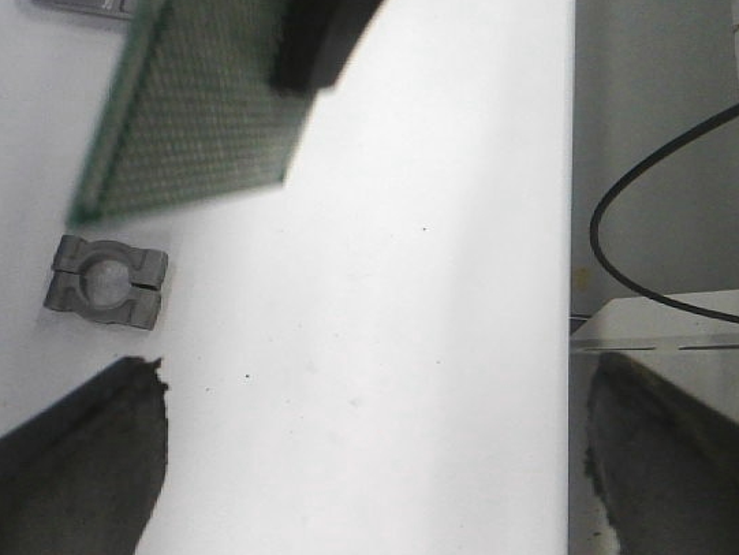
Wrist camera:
distance camera point column 440, row 71
In inches, please. A rough figure will do. Just the number.
15
What distance is point column 295, row 101 from the camera at (inches)? A rough figure will do. Just the number.
6
From where this photo was taken, how far away is point column 133, row 159 (inches)? A rough figure will do. Just the number.
4
